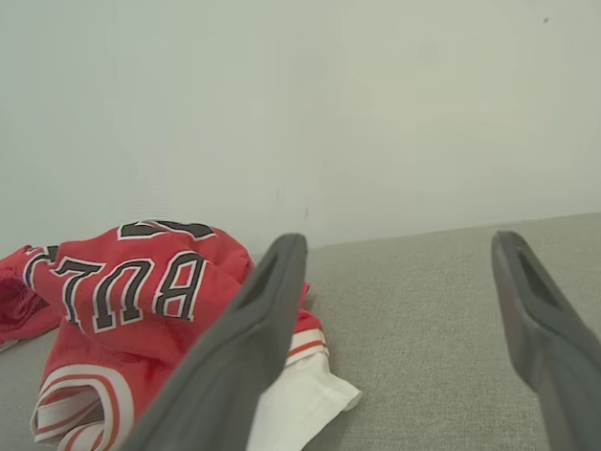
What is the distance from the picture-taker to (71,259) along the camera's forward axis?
0.337 m

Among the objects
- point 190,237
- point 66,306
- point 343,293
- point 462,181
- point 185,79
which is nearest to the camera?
point 66,306

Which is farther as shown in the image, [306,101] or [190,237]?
[306,101]

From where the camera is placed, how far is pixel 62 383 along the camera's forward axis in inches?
13.14

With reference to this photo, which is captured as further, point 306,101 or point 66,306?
point 306,101

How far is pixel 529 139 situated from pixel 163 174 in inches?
21.32

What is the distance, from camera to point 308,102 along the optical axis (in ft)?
2.163

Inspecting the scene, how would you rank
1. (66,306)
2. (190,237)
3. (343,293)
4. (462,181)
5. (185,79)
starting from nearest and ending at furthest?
1. (66,306)
2. (190,237)
3. (343,293)
4. (462,181)
5. (185,79)

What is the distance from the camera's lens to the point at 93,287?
31.6cm

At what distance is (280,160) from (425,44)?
0.258 metres

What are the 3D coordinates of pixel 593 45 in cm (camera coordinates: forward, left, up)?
(49.2, -33.6, 21.3)

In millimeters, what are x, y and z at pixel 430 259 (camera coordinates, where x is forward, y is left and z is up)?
(449, -125, -32)

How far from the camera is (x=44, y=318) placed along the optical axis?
1.860 feet

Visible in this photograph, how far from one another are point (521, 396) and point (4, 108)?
2.921ft

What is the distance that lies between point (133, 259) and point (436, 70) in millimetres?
424

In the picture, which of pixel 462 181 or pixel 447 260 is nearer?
pixel 447 260

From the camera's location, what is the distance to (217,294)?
0.324 m

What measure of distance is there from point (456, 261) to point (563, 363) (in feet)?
1.218

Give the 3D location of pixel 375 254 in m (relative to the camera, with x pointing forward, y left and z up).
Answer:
(0.516, -0.082, -0.031)

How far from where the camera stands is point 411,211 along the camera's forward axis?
648 millimetres

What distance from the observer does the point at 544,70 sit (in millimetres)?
523

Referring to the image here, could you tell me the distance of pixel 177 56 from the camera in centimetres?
71.1

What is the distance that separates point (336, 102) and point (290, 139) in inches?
3.39
